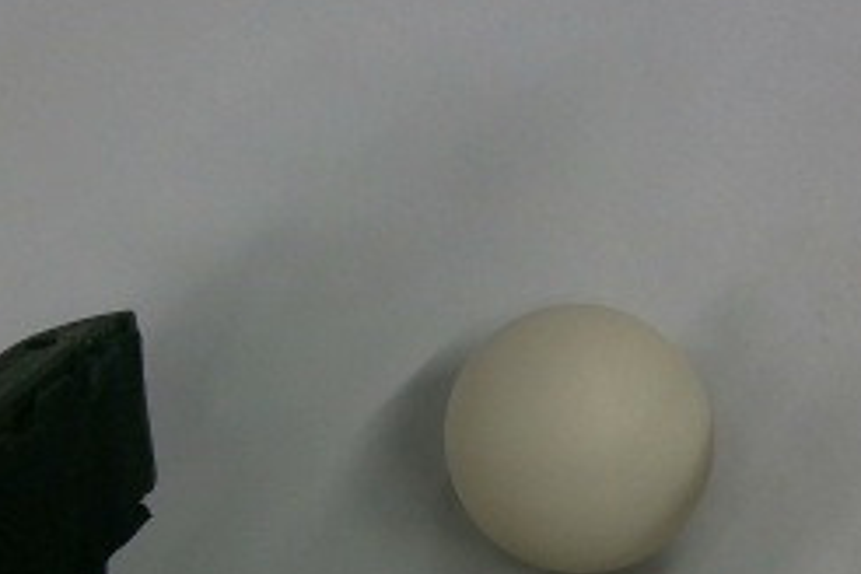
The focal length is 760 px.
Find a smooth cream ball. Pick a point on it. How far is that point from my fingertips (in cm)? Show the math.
Where the fingertips would meet: pixel (516, 366), depth ≈ 11.4 cm
Smooth cream ball: pixel (579, 411), depth ≈ 10.1 cm
Forward = object depth − fingertip depth = 10.1 − 11.4 = -1.3 cm
Right of the fingertips ≈ 0.7 cm
Down from the fingertips ≈ 0.5 cm
Straight-line distance = √(forward² + right² + down²) = √((-1.3)² + 0.7² + 0.5²) = 1.6 cm
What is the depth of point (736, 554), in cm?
13.0
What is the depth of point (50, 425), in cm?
7.1
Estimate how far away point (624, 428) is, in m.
0.101
